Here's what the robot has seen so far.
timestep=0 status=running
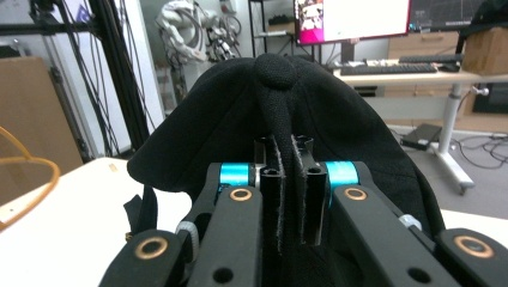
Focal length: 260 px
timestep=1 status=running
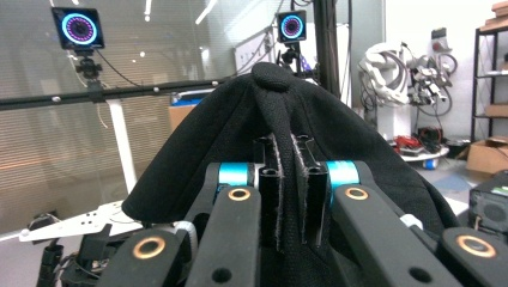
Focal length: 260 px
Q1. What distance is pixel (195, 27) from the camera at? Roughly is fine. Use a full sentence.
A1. From the lens, pixel (195, 27) is about 229 centimetres away.

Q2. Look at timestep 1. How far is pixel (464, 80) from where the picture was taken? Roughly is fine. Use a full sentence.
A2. From the lens, pixel (464, 80) is about 278 centimetres away.

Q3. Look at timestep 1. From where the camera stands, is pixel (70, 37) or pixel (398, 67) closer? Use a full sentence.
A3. For pixel (70, 37) versus pixel (398, 67), closer to the camera is pixel (70, 37).

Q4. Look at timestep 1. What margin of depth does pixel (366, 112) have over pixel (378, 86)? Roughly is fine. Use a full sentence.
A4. The extra depth of pixel (366, 112) over pixel (378, 86) is 43 centimetres.

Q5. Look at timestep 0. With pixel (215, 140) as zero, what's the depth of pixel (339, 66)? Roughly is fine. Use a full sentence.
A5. The front-to-back separation from pixel (215, 140) back to pixel (339, 66) is 145 centimetres.

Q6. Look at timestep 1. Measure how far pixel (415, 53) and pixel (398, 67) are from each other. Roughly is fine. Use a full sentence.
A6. The distance of pixel (415, 53) from pixel (398, 67) is about 39 centimetres.

